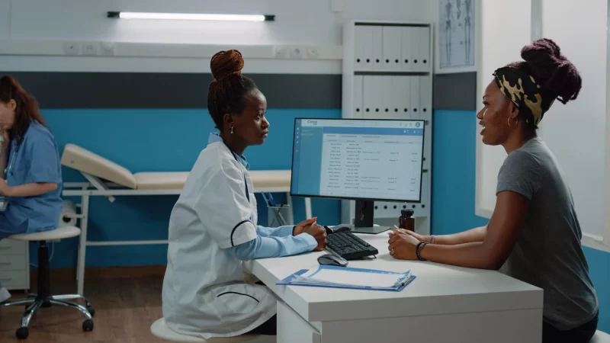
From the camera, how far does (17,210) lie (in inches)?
140

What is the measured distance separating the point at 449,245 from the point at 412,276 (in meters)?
0.43

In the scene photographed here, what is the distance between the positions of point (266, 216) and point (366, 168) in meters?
2.46

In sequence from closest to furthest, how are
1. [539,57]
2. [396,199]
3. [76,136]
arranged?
[539,57], [396,199], [76,136]

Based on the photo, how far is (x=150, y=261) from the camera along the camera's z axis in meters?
4.73

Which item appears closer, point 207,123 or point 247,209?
point 247,209

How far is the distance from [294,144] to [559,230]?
3.42ft

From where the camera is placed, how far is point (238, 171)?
6.59ft

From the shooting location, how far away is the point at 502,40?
12.5 ft

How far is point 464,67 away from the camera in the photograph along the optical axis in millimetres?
4211

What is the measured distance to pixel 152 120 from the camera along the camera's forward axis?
462cm

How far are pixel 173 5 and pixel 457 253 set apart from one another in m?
3.22

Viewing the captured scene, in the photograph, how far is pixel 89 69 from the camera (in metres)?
4.50

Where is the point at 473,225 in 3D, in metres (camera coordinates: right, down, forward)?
(0.97, 0.31, 4.20)

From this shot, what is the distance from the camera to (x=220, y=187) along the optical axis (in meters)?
1.94

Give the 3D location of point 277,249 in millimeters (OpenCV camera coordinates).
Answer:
(-75, 216, 2014)

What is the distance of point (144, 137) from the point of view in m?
4.61

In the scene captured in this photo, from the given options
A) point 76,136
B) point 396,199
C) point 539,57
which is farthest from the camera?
point 76,136

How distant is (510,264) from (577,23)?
5.27ft

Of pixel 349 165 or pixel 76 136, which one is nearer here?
pixel 349 165

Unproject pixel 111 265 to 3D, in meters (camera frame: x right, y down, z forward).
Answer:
(-1.24, 0.60, 4.65)

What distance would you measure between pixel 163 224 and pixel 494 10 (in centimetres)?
241

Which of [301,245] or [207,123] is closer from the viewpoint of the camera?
[301,245]
